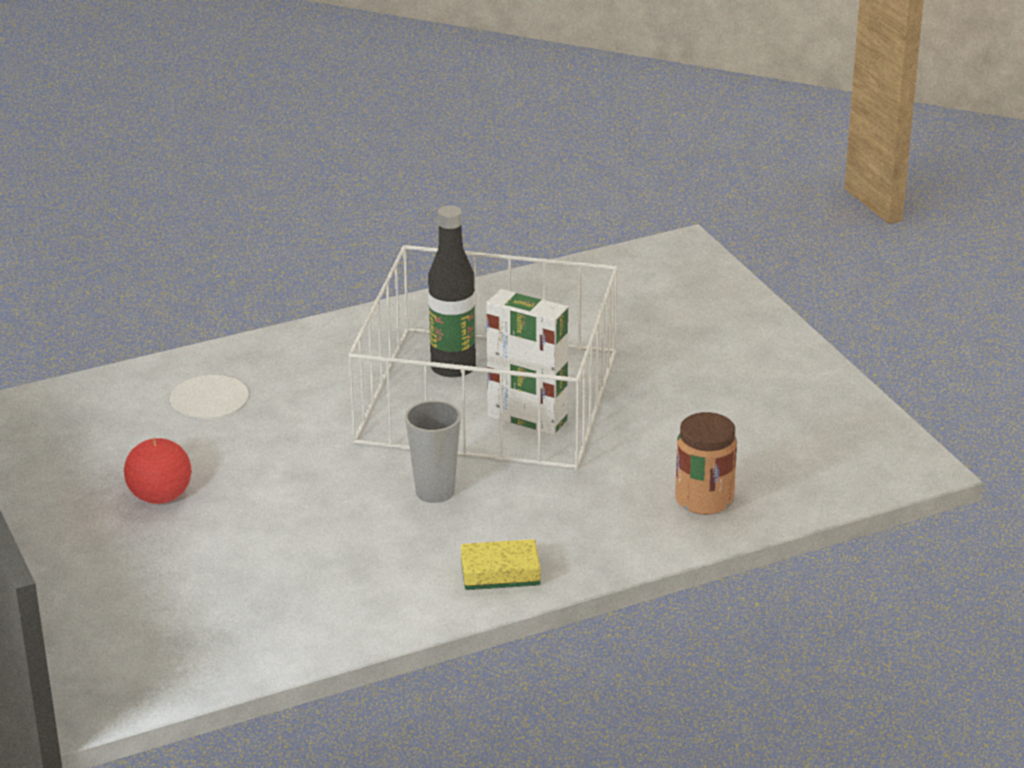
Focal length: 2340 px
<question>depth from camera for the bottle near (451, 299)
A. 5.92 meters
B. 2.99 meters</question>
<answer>B</answer>
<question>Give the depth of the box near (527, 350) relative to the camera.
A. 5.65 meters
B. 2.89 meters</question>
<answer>B</answer>
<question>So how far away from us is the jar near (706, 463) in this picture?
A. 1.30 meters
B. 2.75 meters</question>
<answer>B</answer>
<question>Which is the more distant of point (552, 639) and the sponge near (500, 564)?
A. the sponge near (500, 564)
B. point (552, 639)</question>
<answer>B</answer>
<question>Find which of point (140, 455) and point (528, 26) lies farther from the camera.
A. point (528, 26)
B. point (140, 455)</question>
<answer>A</answer>
